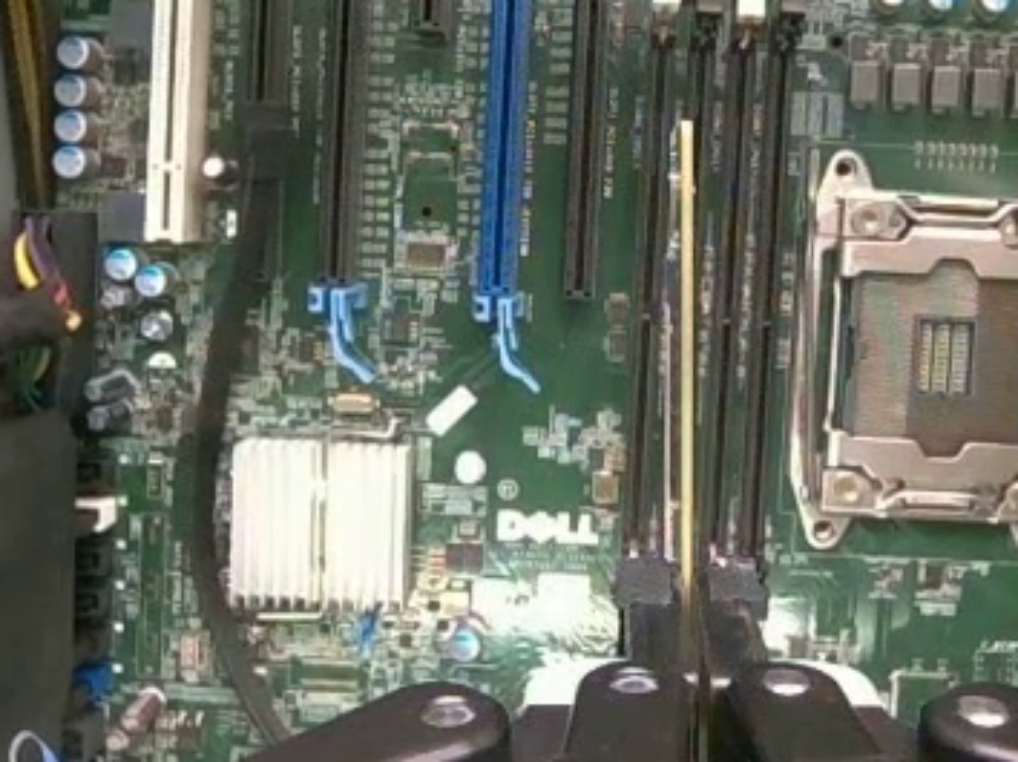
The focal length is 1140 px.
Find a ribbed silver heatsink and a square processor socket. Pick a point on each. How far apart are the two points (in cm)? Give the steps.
Ribbed silver heatsink: at (320, 519), depth ≈ 28.9 cm
Square processor socket: at (933, 314), depth ≈ 29.2 cm
Gap in the image plane ≈ 16.6 cm
Depth gap = 29.2 - 28.9 = 0.3 cm
Straight-line distance = √(gap in the image plane² + depth gap²) = √(16.6² + 0.3²) = 16.6 cm
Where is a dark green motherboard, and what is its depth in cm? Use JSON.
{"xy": [432, 159], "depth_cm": 29.1}
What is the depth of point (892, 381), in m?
0.292
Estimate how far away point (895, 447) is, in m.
0.292
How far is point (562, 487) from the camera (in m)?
0.295
